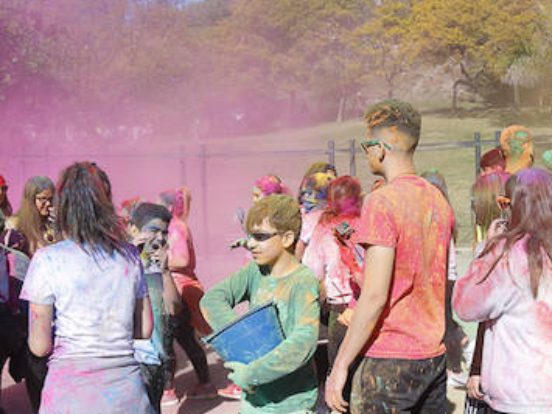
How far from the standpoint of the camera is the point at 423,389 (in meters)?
3.33

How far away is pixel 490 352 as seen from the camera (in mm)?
3246

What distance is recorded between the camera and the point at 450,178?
24.9 metres

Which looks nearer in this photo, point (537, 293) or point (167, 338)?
point (537, 293)

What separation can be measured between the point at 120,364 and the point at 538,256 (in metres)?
1.73

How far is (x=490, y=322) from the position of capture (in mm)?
3287

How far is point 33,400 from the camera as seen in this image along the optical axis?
5.67m

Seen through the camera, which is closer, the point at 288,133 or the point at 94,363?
the point at 94,363

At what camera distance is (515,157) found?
6.38 meters

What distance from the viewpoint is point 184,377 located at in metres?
7.84

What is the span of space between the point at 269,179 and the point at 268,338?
3407 millimetres

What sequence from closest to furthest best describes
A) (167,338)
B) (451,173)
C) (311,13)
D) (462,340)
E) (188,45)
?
1. (167,338)
2. (462,340)
3. (451,173)
4. (188,45)
5. (311,13)

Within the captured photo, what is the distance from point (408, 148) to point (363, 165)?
24.0 m

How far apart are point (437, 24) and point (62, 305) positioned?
33.9 m

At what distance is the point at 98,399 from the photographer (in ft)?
11.1

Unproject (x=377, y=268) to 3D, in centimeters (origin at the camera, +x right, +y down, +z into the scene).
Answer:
(40, 24, 321)

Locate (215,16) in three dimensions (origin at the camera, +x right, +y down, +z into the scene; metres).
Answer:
(-4.67, -15.21, 66.92)

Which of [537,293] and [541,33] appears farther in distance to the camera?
[541,33]

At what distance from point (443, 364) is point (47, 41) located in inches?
920

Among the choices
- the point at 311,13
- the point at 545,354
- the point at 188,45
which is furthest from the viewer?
the point at 311,13

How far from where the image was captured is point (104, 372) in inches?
134

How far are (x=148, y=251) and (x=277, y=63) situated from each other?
144 feet

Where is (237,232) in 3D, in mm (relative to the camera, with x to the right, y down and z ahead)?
(-765, 530, 17485)
